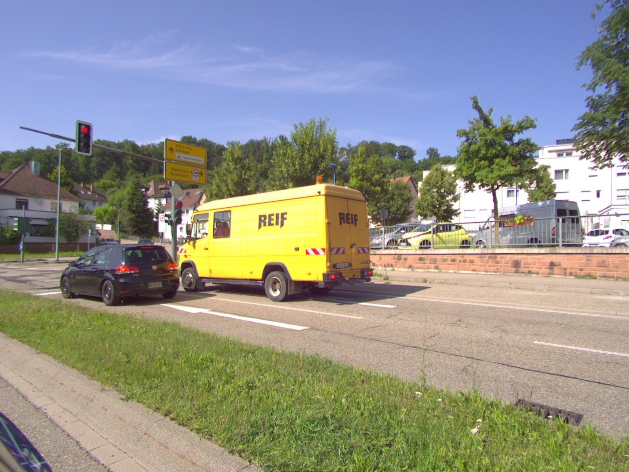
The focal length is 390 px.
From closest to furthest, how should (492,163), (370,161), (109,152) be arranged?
(492,163), (109,152), (370,161)

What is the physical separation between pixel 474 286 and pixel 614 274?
172 inches

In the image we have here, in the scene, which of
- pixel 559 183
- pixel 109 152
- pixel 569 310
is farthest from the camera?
pixel 559 183

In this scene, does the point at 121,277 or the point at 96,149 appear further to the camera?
the point at 96,149

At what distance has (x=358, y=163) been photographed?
2660 centimetres

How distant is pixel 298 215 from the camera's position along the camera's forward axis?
9323mm

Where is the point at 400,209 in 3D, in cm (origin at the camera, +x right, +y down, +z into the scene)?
(1107, -331, 5056)

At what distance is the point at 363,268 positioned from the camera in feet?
32.5

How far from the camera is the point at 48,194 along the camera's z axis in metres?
55.7

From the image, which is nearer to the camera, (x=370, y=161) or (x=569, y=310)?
(x=569, y=310)

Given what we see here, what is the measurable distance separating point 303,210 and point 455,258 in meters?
8.54

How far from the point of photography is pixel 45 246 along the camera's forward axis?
1976 inches

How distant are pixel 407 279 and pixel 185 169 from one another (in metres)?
12.4

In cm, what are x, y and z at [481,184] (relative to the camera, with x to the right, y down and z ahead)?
(721, -214, 1682)

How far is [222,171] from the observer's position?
3201 cm

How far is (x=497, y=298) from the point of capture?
9.68 meters

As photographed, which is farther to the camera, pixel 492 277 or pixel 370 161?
pixel 370 161

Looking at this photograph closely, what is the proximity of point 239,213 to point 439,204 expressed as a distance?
32.5 meters

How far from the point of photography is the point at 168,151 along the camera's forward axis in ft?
62.4

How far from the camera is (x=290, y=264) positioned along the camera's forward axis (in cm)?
943

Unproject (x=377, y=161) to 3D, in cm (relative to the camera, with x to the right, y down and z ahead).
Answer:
(449, -512, 2755)

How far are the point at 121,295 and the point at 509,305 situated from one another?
8853mm

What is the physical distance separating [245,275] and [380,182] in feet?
60.5
